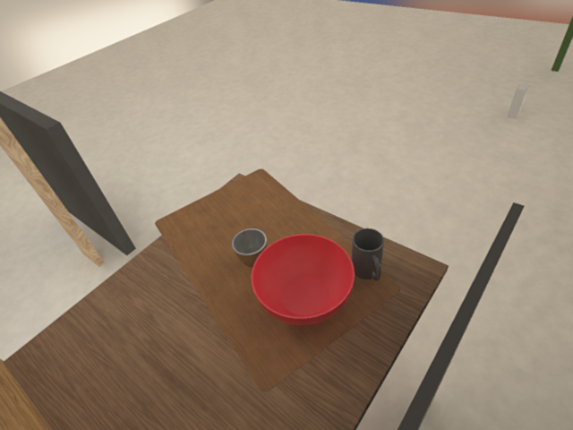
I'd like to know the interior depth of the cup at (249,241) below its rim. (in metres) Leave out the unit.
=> 0.06
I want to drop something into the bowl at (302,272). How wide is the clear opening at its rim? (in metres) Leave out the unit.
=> 0.23
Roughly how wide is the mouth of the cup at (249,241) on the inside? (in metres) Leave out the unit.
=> 0.08
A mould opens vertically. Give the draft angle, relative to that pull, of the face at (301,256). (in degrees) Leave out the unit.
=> 39
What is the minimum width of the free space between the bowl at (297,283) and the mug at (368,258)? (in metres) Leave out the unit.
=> 0.02
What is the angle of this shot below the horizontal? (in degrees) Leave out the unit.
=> 44
